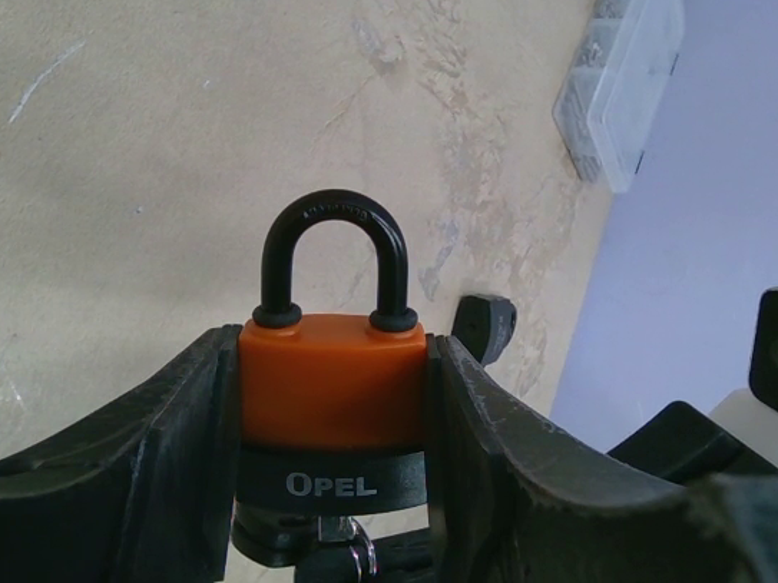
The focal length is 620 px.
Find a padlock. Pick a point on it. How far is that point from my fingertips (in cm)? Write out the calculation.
Where the fingertips would meet: at (335, 345), depth ≈ 14.8 cm
Padlock: at (331, 367), depth ≈ 12.9 cm
Forward = object depth − fingertip depth = 12.9 − 14.8 = -1.9 cm
Right of the fingertips ≈ 0.0 cm
Down from the fingertips ≈ 0.1 cm
Straight-line distance = √(forward² + right² + down²) = √((-1.9)² + 0.0² + 0.1²) = 1.9 cm
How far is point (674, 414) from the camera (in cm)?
19.8
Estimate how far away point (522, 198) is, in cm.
51.7
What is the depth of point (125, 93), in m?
0.22
